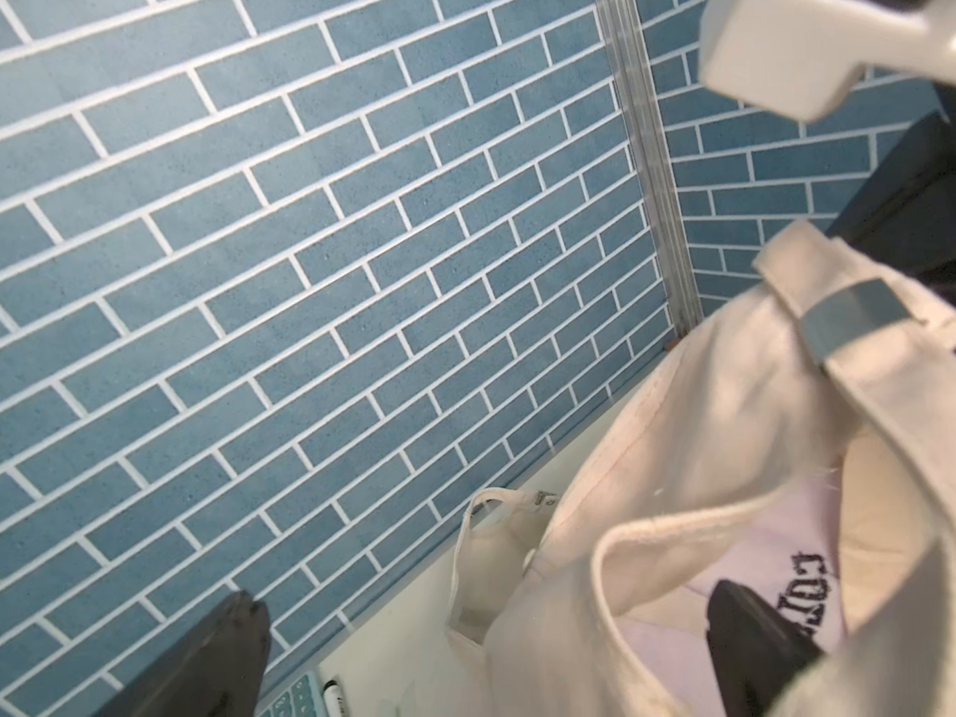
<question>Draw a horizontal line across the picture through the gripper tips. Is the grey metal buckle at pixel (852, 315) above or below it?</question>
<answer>Above</answer>
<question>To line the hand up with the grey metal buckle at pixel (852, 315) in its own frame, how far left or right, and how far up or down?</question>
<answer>Right 3.7 inches and up 1.5 inches</answer>
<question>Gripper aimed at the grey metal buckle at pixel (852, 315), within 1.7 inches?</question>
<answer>Nope</answer>
